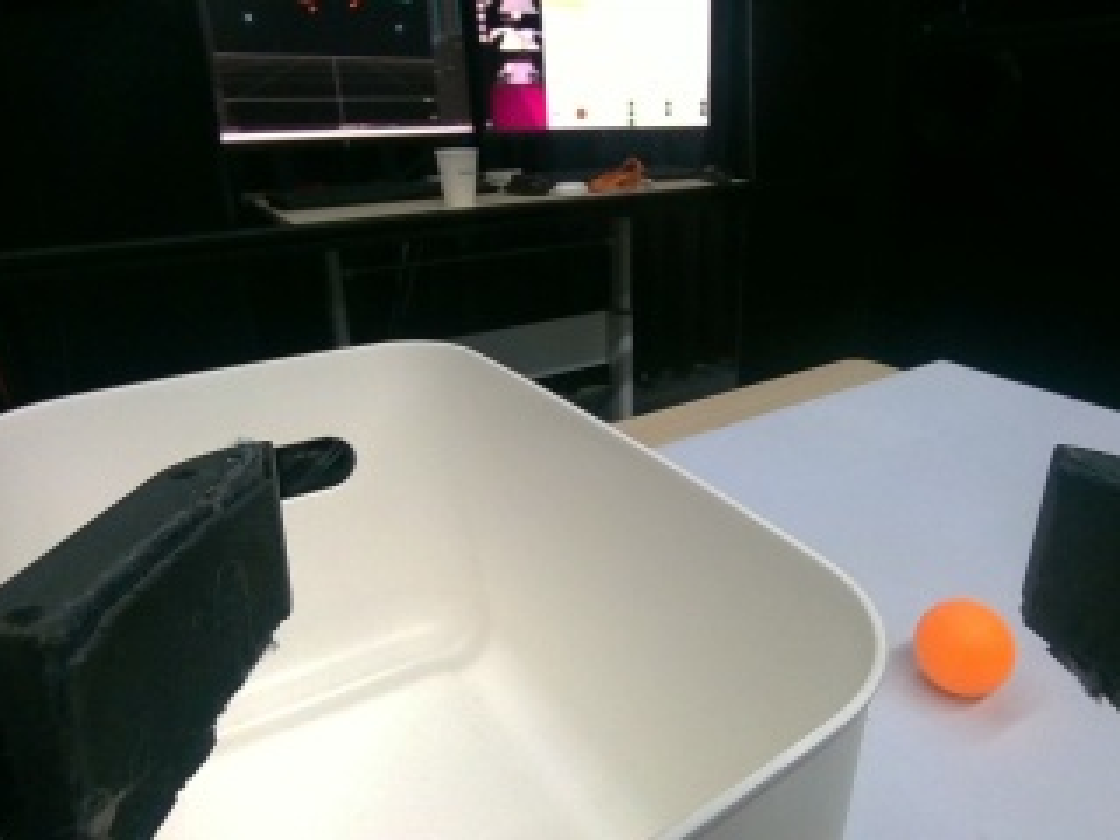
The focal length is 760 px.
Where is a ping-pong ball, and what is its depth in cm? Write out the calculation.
Location: (960, 638)
Edge pixels: (915, 647), (1013, 647)
Size in pixels = 1013 − 915 = 98 px
Real size ≈ 3.9 cm
Depth = focal length × real size / size in pixels = 760 × 3.9 / 98 = 30.2 cm
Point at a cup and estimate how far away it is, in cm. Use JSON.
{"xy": [456, 155], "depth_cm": 141.3}
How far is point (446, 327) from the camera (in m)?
2.115
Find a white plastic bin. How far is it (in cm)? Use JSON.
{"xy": [575, 659], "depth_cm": 29.1}
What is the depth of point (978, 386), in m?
0.693
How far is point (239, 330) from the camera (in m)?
1.511
